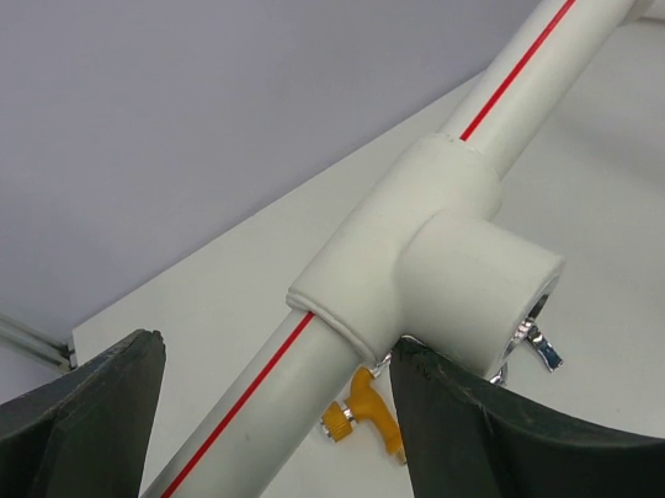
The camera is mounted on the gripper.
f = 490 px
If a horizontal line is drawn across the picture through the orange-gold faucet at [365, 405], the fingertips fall above it.
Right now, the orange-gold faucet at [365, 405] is 35.5 cm from the gripper tips.
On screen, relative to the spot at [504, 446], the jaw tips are higher.
